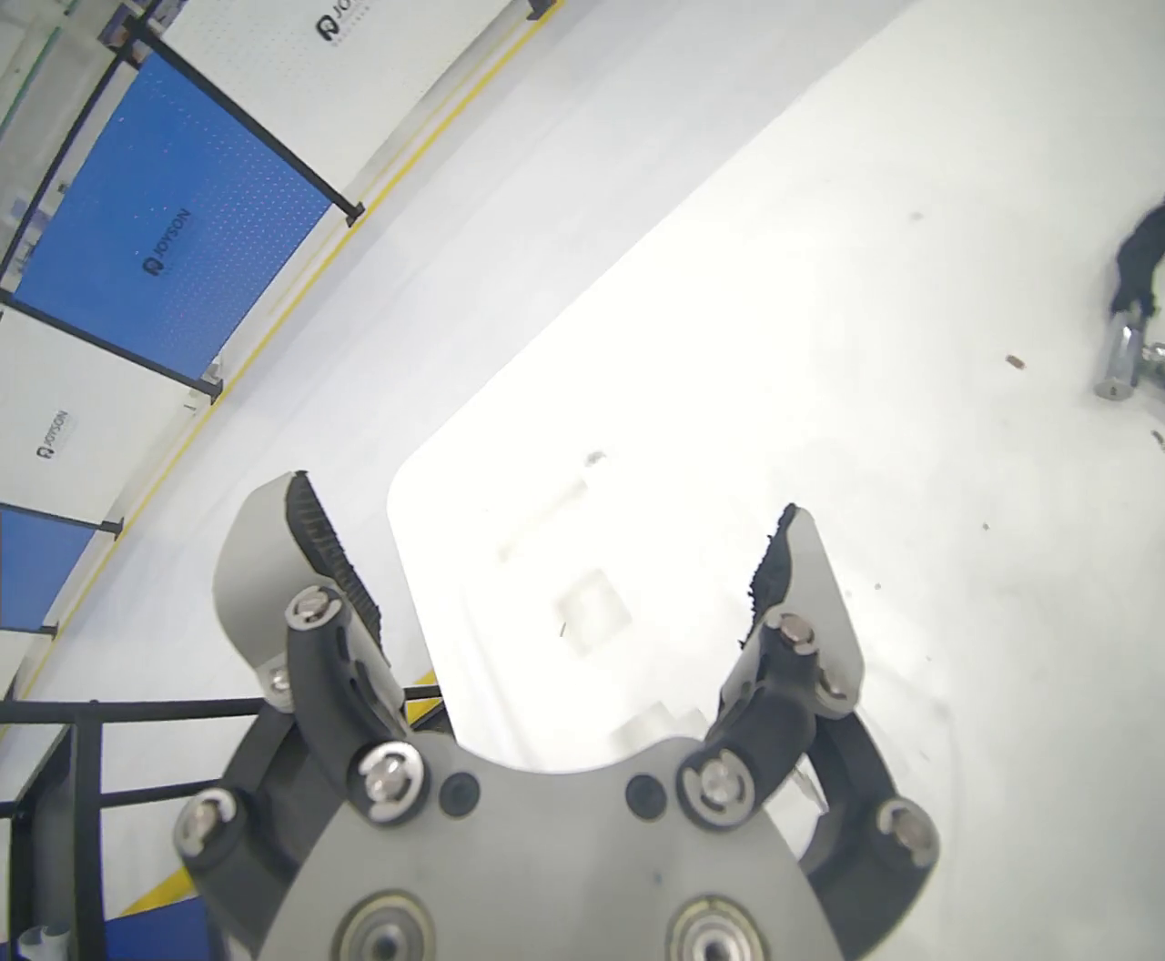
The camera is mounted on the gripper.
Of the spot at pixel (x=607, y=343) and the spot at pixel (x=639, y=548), the spot at pixel (x=607, y=343) is lower.
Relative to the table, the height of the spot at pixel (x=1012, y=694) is 0.0 centimetres.
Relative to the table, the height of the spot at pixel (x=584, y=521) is 3.5 centimetres.
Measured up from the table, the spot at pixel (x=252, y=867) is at 26.5 centimetres.
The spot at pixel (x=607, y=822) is 24.5 centimetres above the table.
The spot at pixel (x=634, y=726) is 3.7 centimetres above the table.
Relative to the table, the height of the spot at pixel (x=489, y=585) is 4.0 centimetres.
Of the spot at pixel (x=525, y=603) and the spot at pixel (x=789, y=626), the spot at pixel (x=525, y=603) is lower.
